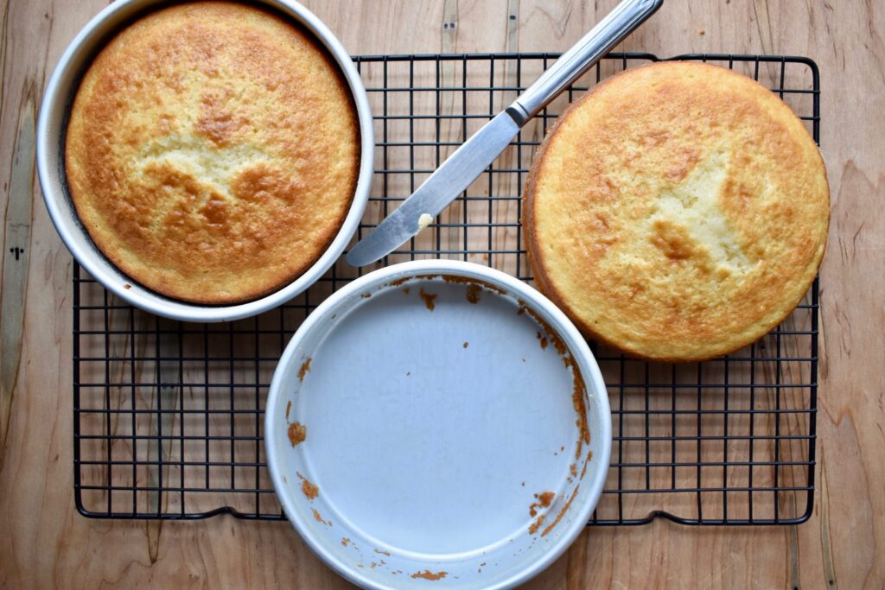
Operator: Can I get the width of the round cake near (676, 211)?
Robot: 17 cm
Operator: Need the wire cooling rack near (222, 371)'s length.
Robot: 46 cm
